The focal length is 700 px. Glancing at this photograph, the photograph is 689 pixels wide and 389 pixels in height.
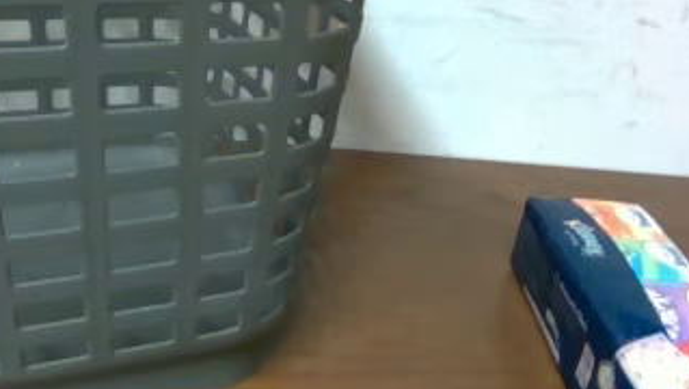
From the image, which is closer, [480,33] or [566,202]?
[566,202]

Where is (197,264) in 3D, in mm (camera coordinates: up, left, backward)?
(-29, 60, -282)

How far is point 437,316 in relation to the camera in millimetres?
416

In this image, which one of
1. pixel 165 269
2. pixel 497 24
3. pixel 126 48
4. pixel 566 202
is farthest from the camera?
pixel 497 24

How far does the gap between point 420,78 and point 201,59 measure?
0.40 meters

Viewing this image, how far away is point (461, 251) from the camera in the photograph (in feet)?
1.60

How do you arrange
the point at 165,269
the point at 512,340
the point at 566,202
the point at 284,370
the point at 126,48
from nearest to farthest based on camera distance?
1. the point at 126,48
2. the point at 165,269
3. the point at 284,370
4. the point at 512,340
5. the point at 566,202

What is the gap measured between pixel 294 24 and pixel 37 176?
3.95 inches

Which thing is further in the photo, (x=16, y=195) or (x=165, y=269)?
(x=165, y=269)

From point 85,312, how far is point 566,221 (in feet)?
0.92

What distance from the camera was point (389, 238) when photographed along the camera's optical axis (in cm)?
49.1

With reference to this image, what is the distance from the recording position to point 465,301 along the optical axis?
0.43m

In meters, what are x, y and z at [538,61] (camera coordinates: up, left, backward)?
(0.109, -0.160, -0.607)

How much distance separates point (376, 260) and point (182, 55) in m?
0.27

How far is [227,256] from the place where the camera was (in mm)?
286

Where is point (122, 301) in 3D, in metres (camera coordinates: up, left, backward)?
(-0.044, 0.091, -0.277)

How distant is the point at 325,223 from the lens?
0.50m

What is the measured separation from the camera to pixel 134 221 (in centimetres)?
25.9

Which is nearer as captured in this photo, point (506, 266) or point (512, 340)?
point (512, 340)

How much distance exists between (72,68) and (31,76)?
0.01 meters

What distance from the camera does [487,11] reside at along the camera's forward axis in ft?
1.92

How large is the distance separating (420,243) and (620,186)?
0.23 metres

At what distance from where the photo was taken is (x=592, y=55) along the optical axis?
1.990 feet
